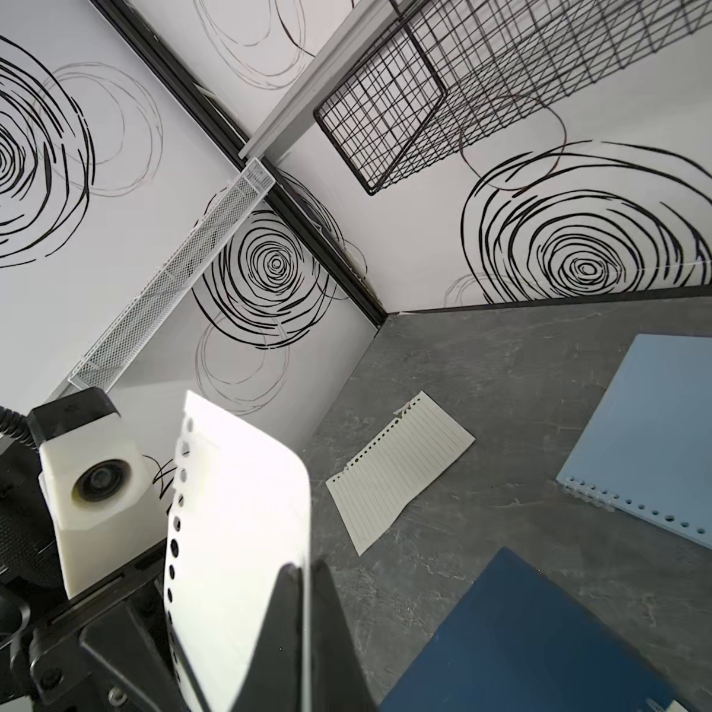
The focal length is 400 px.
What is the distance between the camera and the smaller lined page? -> About 56.2 centimetres
